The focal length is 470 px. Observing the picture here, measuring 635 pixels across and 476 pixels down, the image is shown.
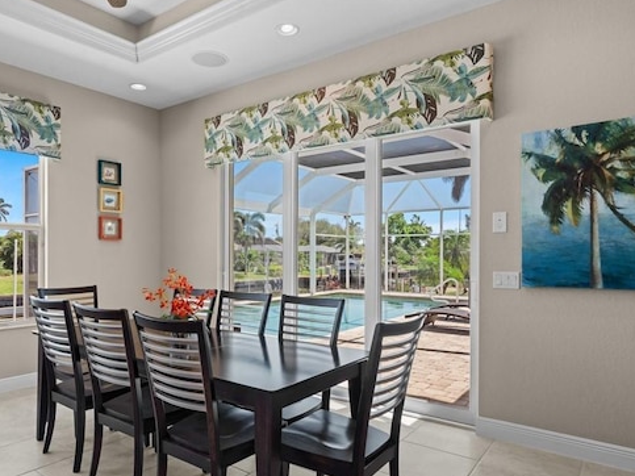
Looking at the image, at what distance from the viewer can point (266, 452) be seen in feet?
5.89

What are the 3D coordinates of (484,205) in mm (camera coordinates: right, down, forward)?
(1114, -214, 3270)

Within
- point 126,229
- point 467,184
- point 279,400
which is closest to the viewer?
point 279,400

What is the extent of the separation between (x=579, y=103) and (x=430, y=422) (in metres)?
2.31

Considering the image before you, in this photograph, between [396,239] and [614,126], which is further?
[396,239]

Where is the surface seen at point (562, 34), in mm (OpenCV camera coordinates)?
(1482, -1236, 3028)

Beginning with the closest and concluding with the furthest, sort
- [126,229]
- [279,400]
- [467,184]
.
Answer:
[279,400]
[467,184]
[126,229]

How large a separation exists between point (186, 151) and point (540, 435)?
408cm

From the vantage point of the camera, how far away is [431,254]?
142 inches

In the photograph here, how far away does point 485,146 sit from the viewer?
3279 millimetres

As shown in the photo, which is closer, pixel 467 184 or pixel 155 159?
pixel 467 184

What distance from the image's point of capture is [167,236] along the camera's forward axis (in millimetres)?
5190

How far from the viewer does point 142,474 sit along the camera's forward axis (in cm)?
238

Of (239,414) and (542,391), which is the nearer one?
(239,414)

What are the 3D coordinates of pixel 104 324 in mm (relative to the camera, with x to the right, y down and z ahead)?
(-1044, 422, 2226)

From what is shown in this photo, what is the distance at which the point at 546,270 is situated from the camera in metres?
3.01

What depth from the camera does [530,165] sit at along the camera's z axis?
3.08 meters

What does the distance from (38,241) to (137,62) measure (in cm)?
187

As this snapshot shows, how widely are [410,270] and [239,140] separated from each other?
6.69ft

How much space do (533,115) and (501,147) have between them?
261 mm

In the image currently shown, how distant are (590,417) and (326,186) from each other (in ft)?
8.33

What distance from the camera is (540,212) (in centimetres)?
304

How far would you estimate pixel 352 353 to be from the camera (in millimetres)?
2459
